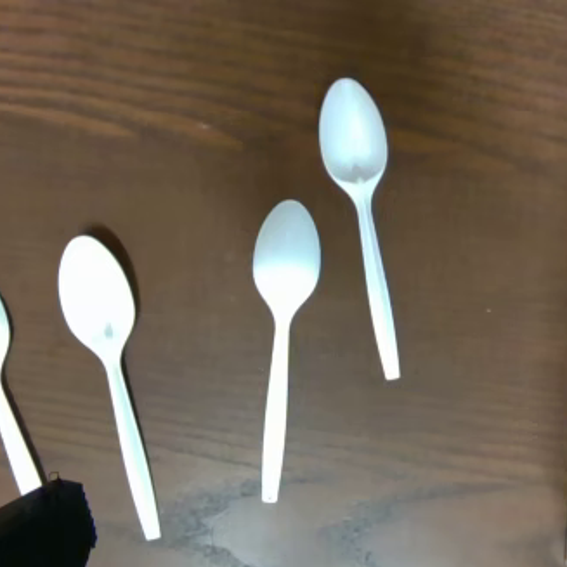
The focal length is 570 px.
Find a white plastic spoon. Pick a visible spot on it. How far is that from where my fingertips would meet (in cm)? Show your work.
Where the fingertips would meet: at (339, 512), depth ~ 9.5 cm
White plastic spoon: at (96, 295), depth ~ 30.5 cm
Ahead = object depth - fingertip depth = 30.5 - 9.5 = 21.0 cm
Right of the fingertips ~ -13.5 cm
Down from the fingertips ~ -4.3 cm
Distance = sqrt(ahead**2 + right**2 + down**2) = sqrt(21.0**2 + (-13.5)**2 + (-4.3)**2) = 25.3 cm
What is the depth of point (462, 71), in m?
0.331
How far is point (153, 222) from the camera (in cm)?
31.6
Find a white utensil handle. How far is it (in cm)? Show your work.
Pixel: (139, 477)
Edge pixels: (112, 364), (153, 537)
Size in pixels = sqrt((153 - 112)**2 + (537 - 364)**2) = 178 px
Real size ~ 9.9 cm
Depth = focal length * real size / size in pixels = 570 * 9.9 / 178 = 31.7 cm
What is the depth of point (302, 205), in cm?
32.1
